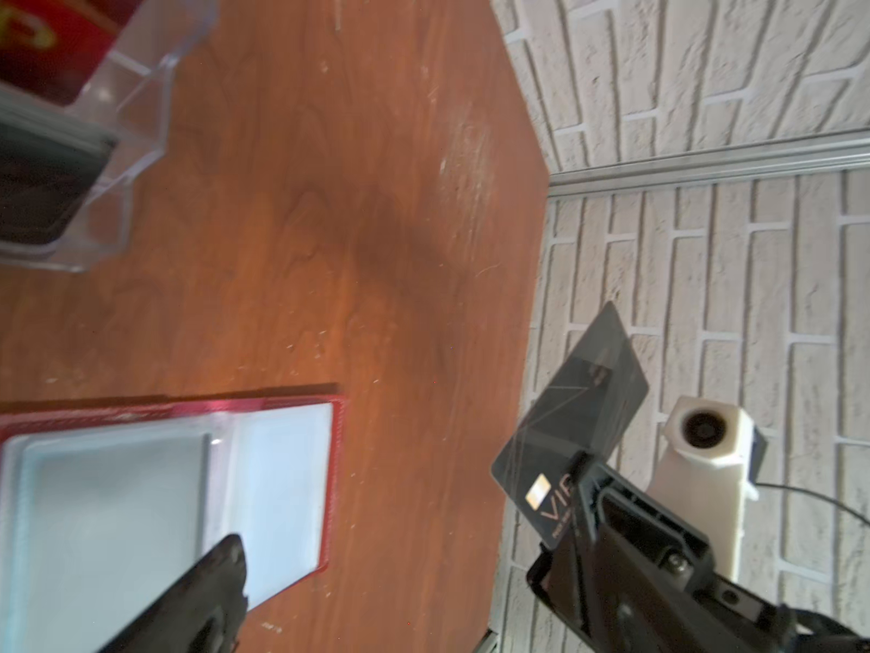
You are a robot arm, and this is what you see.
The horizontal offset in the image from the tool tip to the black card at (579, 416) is 0.07m right.
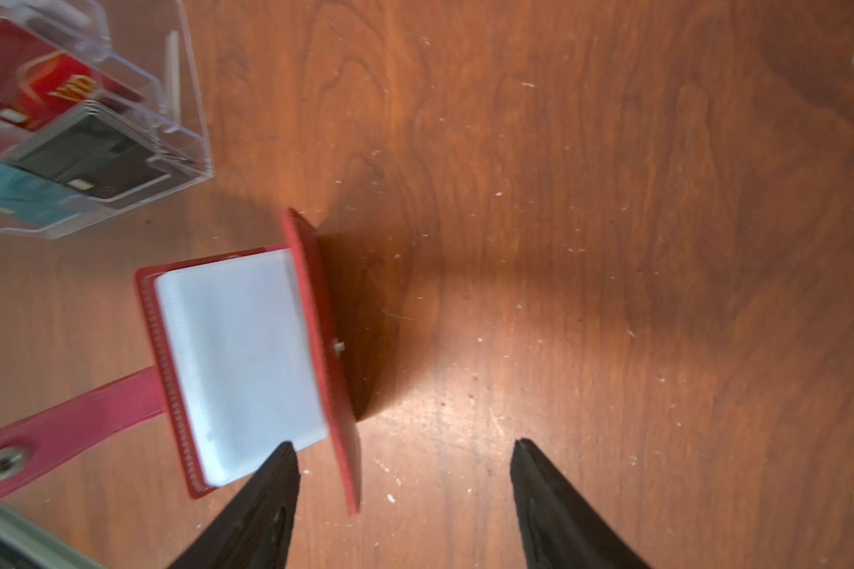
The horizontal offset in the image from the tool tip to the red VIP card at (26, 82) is 0.19m left.
